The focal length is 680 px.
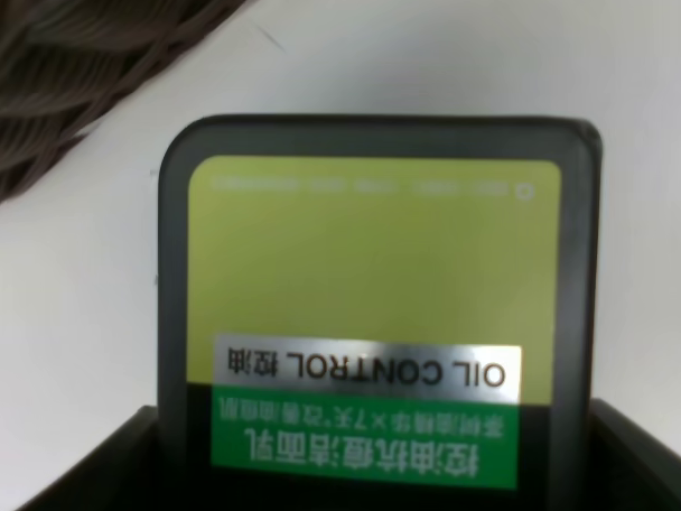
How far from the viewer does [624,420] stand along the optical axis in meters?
0.107

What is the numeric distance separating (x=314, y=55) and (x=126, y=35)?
46mm

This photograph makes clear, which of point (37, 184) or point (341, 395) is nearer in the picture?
point (341, 395)

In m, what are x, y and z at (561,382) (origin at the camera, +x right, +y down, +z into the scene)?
(0.029, 0.017, 0.090)

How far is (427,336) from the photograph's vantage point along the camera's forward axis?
92 millimetres

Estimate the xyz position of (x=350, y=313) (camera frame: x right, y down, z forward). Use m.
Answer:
(0.001, 0.008, 0.093)

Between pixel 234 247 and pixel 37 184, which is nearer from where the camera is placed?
pixel 234 247

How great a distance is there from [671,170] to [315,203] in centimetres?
9.9

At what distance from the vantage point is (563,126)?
90 mm

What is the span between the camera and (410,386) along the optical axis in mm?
92

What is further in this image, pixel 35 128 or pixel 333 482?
pixel 35 128

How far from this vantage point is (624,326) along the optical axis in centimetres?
16.1

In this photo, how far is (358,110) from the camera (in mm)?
169

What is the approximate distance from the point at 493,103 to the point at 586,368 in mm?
87

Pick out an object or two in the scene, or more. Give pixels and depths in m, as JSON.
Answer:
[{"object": "dark green pump bottle", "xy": [370, 310], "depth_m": 0.093}]

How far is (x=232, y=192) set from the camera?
9.5 cm

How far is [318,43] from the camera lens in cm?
16.9

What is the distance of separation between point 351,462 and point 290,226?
0.033 m
